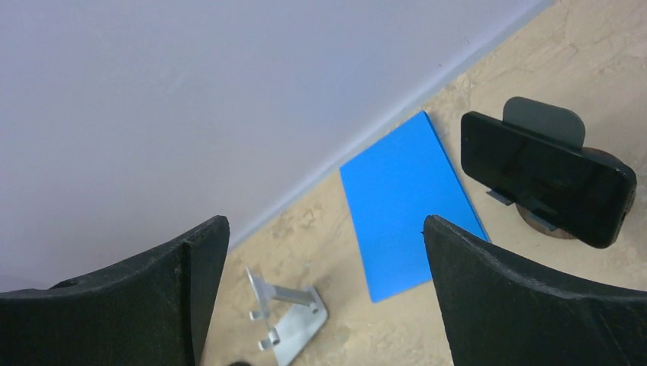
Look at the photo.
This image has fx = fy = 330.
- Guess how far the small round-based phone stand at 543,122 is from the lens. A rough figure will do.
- That's 24 centimetres.
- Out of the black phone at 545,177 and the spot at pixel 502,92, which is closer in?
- Looks like the black phone at 545,177.
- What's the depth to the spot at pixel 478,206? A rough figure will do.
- The camera is 37 centimetres from the spot at pixel 478,206.
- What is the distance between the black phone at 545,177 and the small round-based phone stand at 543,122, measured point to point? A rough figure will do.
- I get 4 centimetres.
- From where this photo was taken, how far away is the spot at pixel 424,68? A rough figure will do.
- It's 50 centimetres away.
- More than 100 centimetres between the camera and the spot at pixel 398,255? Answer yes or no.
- no
